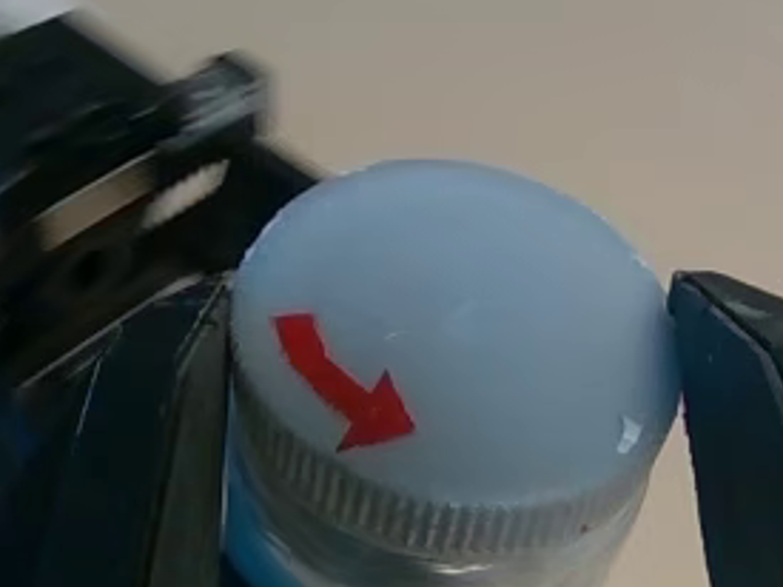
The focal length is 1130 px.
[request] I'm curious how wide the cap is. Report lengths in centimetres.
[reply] About 4.8 cm
